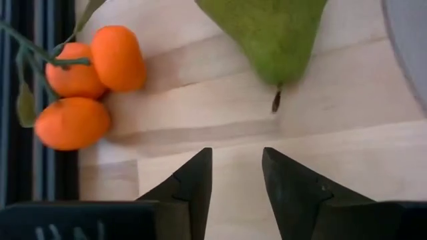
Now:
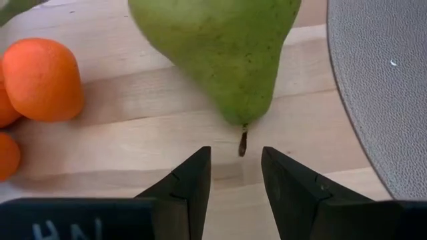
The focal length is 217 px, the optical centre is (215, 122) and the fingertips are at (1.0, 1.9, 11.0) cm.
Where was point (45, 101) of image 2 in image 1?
[119, 74]
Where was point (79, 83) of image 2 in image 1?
[141, 59]
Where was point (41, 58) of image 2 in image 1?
[113, 42]
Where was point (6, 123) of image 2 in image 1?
[98, 94]
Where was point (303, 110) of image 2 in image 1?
[348, 63]
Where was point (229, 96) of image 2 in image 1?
[268, 56]
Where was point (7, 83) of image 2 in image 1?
[95, 63]
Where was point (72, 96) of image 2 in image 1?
[136, 69]
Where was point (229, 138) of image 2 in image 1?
[265, 97]
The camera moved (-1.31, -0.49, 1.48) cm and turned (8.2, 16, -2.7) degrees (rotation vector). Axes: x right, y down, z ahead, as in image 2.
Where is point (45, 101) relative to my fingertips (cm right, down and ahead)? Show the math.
Same point in image 1: (119, 74)
Lens distortion: small
Without the rotation = (119, 74) rotated by (-8.2, -16, 2.7) degrees = (40, 93)
Shift in y = 93 − 101 = -8 px, too small to triangulate
Depth ≈ 11.0 cm
Right of the camera = (x − centre x) × depth / focal length = (45 − 215) × 11.0 / 217 = -8.6 cm
Down from the camera = (y − centre y) × depth / focal length = (101 − 122) × 11.0 / 217 = -1.1 cm
Offset = (right, down, depth) − fingertips = (-8.6, -1.1, 11.0) − (1.0, 1.9, 11.0) = (-9.6, -3.0, 0.0) cm
Is that point where the fingertips would close? no
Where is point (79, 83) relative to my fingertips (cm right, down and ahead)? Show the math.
Same point in image 1: (141, 59)
Lens distortion: small
Without the rotation = (141, 59) rotated by (-8.2, -16, 2.7) degrees = (71, 80)
Shift in x = 71 − 79 = -8 px, too small to triangulate
Depth ≈ 12.5 cm
Right of the camera = (x − centre x) × depth / focal length = (79 − 215) × 12.5 / 217 = -7.8 cm
Down from the camera = (y − centre y) × depth / focal length = (83 − 122) × 12.5 / 217 = -2.2 cm
Offset = (right, down, depth) − fingertips = (-7.8, -2.2, 12.5) − (1.0, 1.9, 11.0) = (-8.8, -4.1, 1.5) cm
Is that point where the fingertips would close? no
